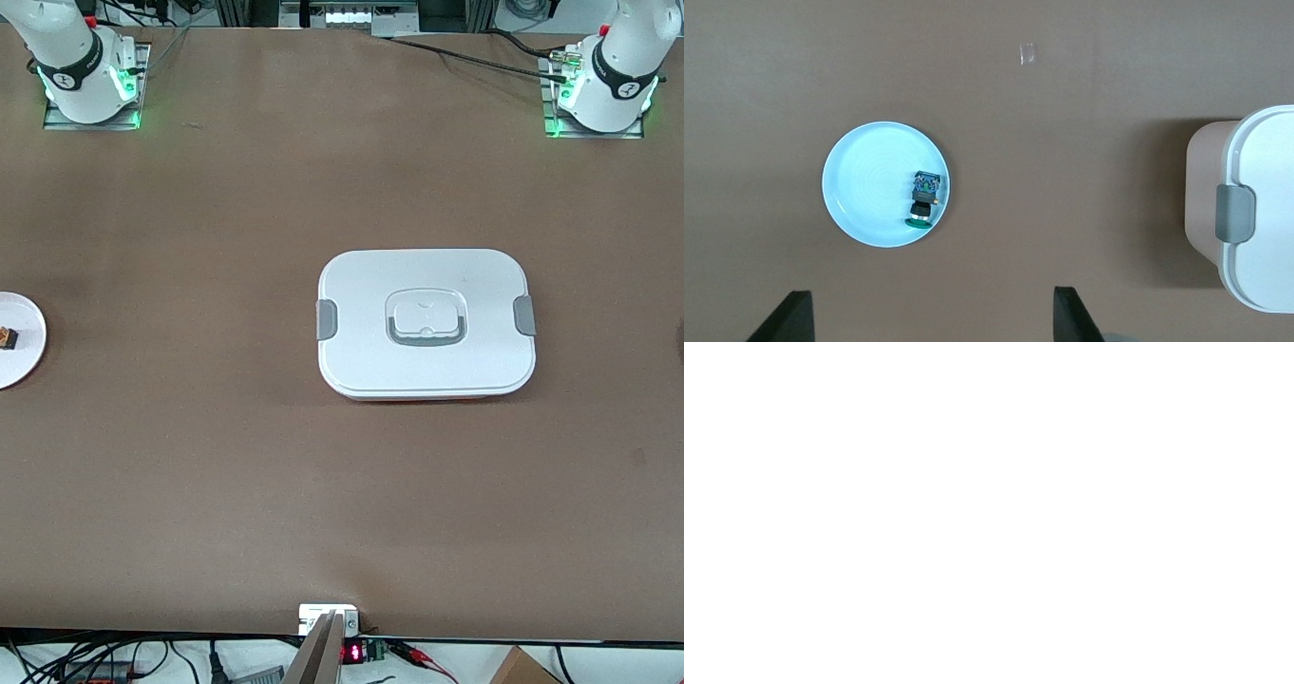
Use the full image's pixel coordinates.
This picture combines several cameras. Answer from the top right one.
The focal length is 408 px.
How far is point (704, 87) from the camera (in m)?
0.592
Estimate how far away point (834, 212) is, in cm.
59.0
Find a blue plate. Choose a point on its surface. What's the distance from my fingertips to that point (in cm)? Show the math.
Where the fingertips would meet: at (935, 295), depth ≈ 16.4 cm
Blue plate: at (863, 190), depth ≈ 59.7 cm
Ahead = object depth - fingertip depth = 59.7 - 16.4 = 43.3 cm
Right of the fingertips ≈ -13.3 cm
Down from the fingertips ≈ 0.9 cm
Straight-line distance = sqrt(ahead^2 + right^2 + down^2) = sqrt(43.3^2 + (-13.3)^2 + 0.9^2) = 45.3 cm
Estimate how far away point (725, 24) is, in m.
0.584
